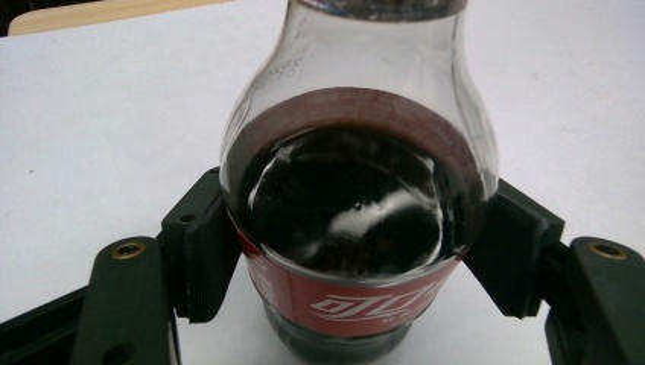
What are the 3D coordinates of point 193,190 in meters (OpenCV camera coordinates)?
(-0.035, 0.002, 0.089)

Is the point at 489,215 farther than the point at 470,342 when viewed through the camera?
No

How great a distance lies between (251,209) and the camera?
7.4cm

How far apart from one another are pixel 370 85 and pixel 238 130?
0.106 feet

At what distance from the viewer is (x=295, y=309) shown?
0.08 meters

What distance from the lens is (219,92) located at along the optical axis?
0.814 feet

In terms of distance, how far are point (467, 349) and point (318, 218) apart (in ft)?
0.41

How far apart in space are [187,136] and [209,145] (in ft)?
0.06

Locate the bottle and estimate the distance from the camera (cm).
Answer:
(358,228), 6.8 cm

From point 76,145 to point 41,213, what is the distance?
5.1cm

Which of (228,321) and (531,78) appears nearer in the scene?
(228,321)

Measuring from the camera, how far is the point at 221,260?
0.09 metres

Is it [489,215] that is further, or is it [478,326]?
[478,326]

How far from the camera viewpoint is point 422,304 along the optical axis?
3.36 inches

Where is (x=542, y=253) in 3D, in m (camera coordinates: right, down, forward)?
(0.051, 0.016, 0.076)

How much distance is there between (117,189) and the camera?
0.19m

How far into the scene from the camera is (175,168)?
20.3cm

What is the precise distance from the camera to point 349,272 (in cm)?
6.8
